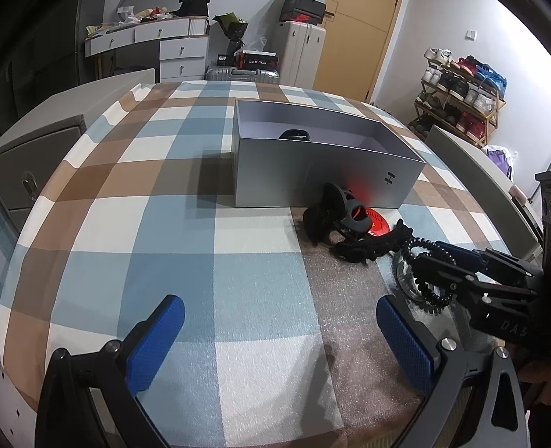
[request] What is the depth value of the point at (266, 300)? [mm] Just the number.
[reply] 139
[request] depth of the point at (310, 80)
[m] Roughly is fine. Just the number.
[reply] 1.49
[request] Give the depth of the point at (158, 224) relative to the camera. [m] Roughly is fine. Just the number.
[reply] 0.16
